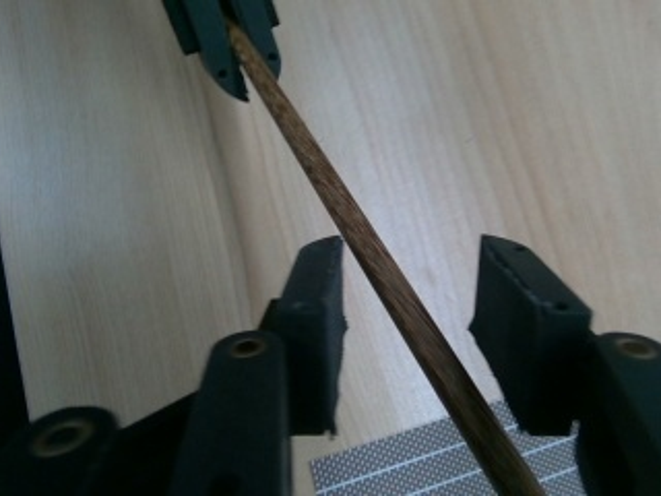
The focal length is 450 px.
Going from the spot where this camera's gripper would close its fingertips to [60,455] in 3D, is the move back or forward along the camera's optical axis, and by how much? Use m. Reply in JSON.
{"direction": "back", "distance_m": 0.056}

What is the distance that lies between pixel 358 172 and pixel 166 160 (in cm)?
8.3

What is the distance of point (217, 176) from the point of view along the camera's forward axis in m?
0.200

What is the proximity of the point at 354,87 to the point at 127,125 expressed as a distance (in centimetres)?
10.2

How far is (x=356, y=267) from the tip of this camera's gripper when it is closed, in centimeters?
8.7

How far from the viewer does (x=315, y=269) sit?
0.086 metres

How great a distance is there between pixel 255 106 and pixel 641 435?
19.1 cm

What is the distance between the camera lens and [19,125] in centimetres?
19.6

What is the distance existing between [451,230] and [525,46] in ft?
0.355

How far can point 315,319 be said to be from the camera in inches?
2.88

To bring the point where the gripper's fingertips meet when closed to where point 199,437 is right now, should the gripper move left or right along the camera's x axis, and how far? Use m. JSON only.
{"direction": "left", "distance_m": 0.035}

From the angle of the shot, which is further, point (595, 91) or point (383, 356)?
point (595, 91)

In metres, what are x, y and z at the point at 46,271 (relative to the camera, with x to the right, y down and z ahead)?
(-0.112, 0.009, 0.187)

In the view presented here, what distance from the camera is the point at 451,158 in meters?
0.210

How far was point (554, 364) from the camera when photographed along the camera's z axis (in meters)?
0.070

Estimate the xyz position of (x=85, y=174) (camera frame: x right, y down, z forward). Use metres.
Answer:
(-0.101, -0.031, 0.195)

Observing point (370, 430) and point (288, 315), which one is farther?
point (370, 430)

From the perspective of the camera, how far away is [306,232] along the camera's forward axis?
199 mm

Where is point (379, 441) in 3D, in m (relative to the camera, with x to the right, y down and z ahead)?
(0.020, 0.081, 0.185)

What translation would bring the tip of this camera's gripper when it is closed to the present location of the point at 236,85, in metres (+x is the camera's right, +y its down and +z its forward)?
(-0.050, -0.063, 0.042)

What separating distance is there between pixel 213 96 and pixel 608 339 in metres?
0.187

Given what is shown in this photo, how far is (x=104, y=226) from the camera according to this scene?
0.630ft

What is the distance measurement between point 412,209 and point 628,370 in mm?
148

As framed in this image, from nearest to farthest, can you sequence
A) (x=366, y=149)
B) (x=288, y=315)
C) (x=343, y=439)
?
1. (x=288, y=315)
2. (x=343, y=439)
3. (x=366, y=149)

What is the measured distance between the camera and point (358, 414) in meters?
0.187

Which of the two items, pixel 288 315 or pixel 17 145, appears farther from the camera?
pixel 17 145

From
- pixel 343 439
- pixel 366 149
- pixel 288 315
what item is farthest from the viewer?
pixel 366 149
